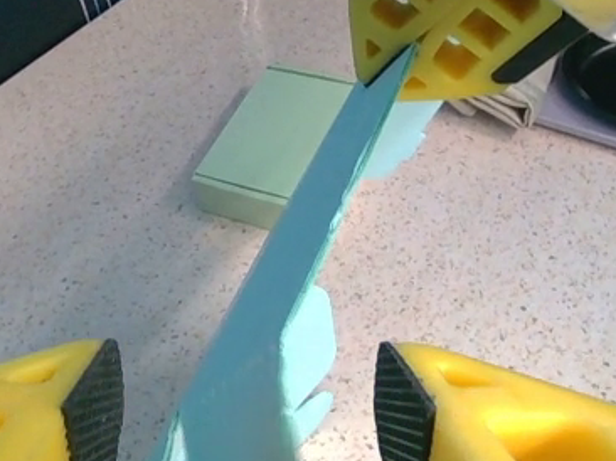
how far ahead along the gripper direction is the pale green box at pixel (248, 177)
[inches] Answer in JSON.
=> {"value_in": 14.6}
